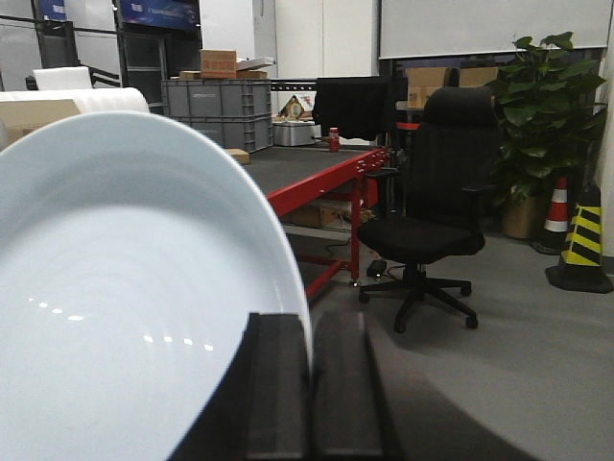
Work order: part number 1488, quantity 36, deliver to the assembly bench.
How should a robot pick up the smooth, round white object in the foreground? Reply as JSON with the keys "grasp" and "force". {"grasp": "pinch it by the rim", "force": "gentle"}
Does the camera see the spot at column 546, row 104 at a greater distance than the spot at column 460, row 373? Yes
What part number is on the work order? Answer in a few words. Part number 1488
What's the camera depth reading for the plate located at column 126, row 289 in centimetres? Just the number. 17
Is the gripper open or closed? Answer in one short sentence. The gripper looks closed or nearly closed, with its dark fingers close together at the bottom of the view.
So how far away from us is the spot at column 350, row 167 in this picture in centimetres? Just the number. 247
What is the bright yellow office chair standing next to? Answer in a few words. The chair is black; it's by a red-framed table.
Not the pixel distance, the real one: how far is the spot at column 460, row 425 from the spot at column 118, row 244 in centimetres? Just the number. 14
